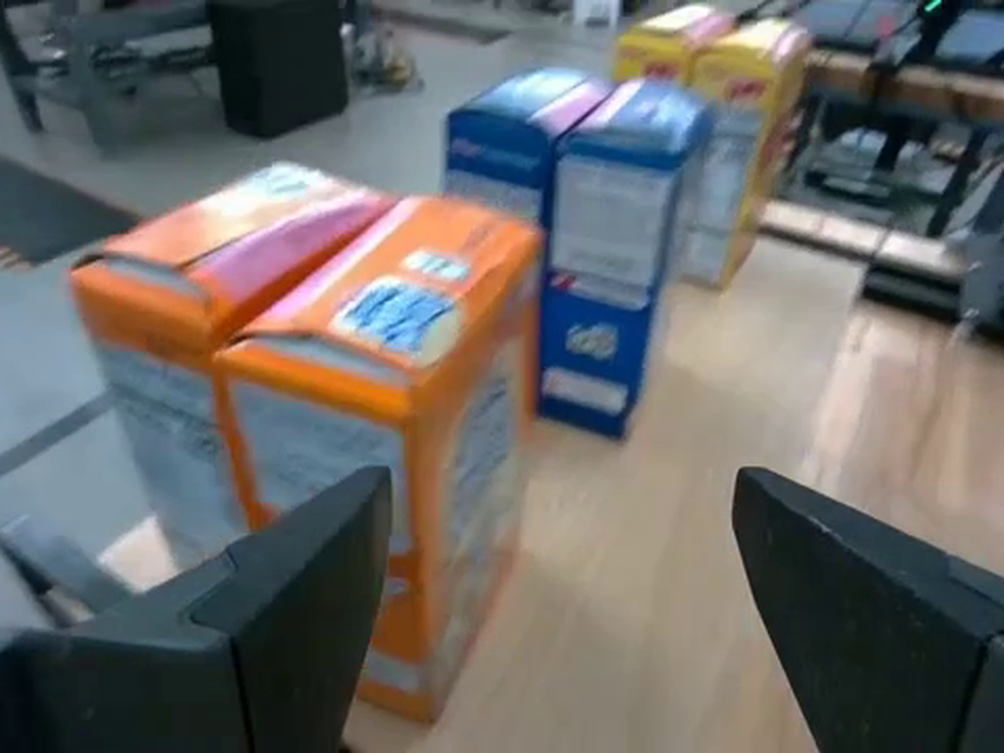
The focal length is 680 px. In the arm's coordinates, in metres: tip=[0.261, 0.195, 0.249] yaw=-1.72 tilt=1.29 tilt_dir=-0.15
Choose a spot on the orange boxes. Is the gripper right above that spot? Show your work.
Orange boxes: at (318, 398)
Where the gripper would land: below the image
Gap right in the image ≈ -0.046 m
Gap up in the image ≈ 0.022 m
Image right, in the arm's axes = (cos(yaw), sin(yaw)) = (cos(-1.72), sin(-1.72)) = (-0.149, -0.989)
Image up, in the arm's axes = (-sin(yaw), cos(yaw)) = (0.989, -0.149)
Move = gap right * image right + gap up * image up = -0.046 * (-0.149, -0.989) + 0.022 * (0.989, -0.149) = (0.029, 0.042) m
Goal = tip + move = (0.261, 0.195) + (0.029, 0.042) = (0.290, 0.237) m
Length of the move = sqrt(0.029^2 + 0.042^2) = 0.051 m
Lined up (within 0.02 m)? 0.051 >= 0.02, so no
